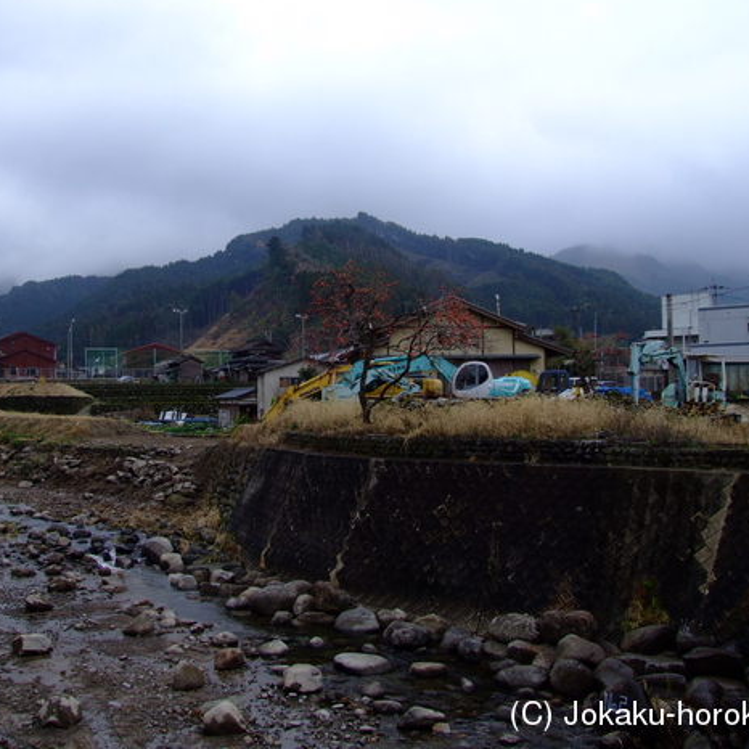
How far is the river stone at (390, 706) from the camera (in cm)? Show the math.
Edge pixels: (369, 705), (405, 709)
Actual size ≈ 43.0 cm
Size in the image = sqrt((405 - 369)^2 + (709 - 705)^2) = 36 px
Focal length ≈ 720 px
Distance = focal length * actual size / size in the image = 720 * 43.0 / 36 = 860.0 cm
